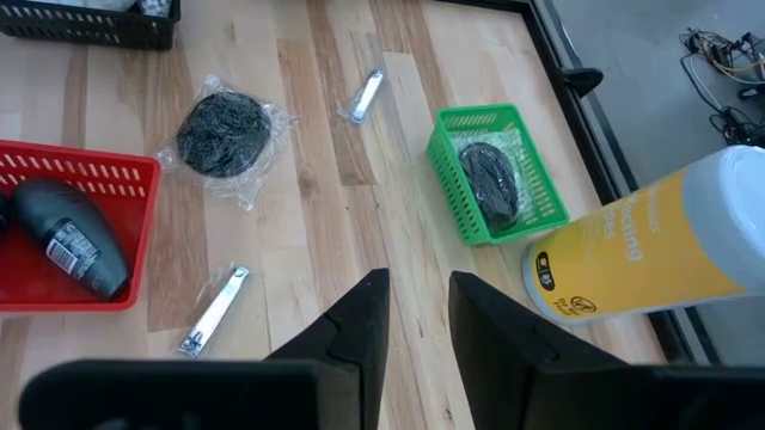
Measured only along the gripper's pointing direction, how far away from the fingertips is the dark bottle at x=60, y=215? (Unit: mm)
About 151 mm.

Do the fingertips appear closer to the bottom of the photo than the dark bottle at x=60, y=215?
Yes.

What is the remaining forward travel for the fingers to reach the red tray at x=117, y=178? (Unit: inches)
About 7.7 in.

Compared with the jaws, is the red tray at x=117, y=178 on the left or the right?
Left.

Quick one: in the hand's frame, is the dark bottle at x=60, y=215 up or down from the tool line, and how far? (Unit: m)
Down: 0.036 m.

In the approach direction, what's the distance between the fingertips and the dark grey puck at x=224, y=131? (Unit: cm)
About 28.2 cm.

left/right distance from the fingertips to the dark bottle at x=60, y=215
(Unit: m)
Left: 0.232 m.

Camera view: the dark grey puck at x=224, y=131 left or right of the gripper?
Left.

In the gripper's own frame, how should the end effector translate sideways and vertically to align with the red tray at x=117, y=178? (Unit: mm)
Left: 219 mm; down: 22 mm.

